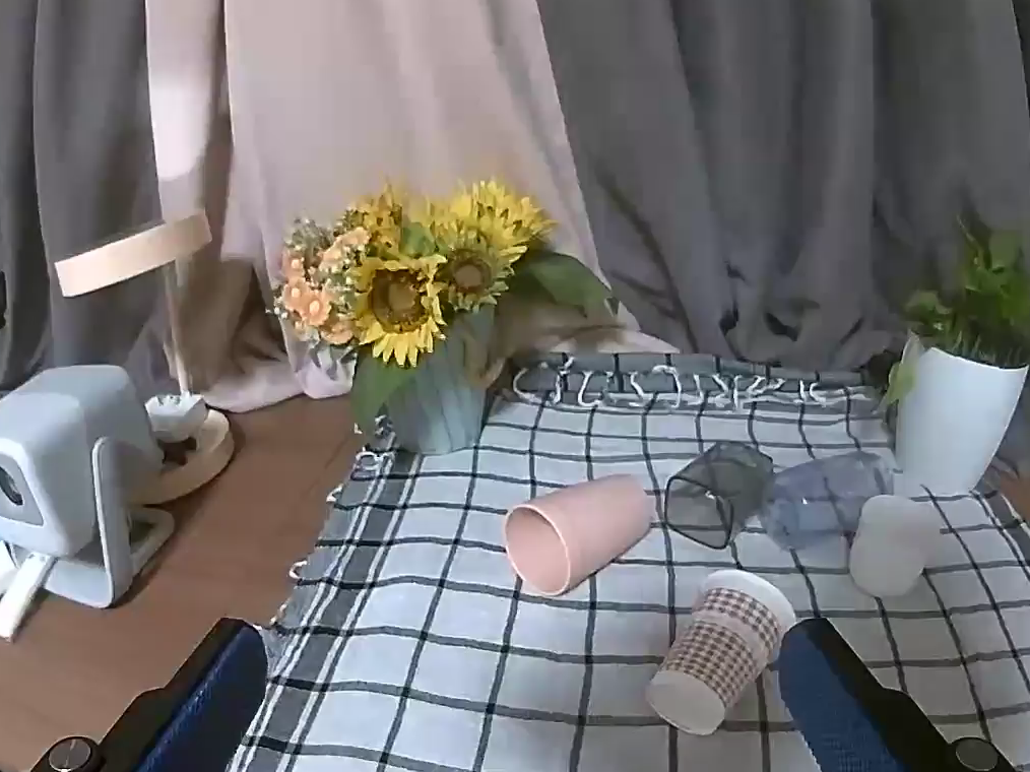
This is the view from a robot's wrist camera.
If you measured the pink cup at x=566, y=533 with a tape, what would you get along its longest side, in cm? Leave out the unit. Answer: 12.2
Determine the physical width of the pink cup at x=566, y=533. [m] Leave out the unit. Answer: 0.067
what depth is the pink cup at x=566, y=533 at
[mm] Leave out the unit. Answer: 435
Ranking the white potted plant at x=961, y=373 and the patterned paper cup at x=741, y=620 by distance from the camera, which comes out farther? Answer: white potted plant
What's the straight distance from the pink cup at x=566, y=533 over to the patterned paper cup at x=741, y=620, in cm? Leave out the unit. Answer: 13.7
